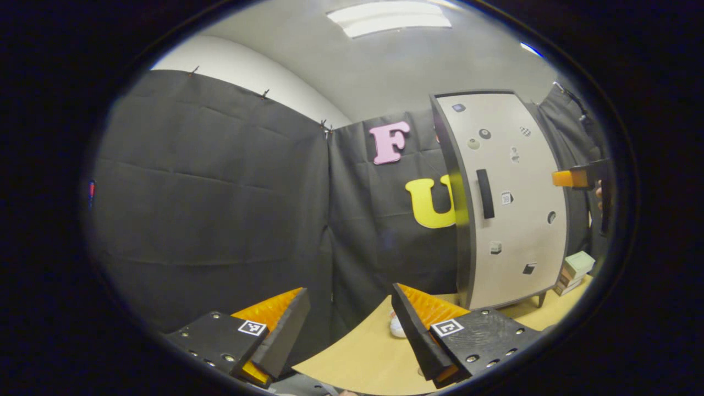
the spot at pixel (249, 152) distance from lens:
839 mm
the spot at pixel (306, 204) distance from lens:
1158 mm
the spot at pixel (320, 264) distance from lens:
1129 mm
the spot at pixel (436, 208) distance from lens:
982 mm
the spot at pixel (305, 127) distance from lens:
1320 mm
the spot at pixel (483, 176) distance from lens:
408 mm
